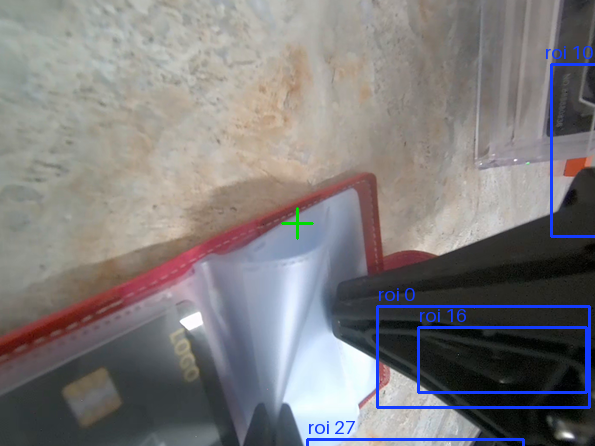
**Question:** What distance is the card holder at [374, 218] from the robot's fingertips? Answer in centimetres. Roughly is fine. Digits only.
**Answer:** 8

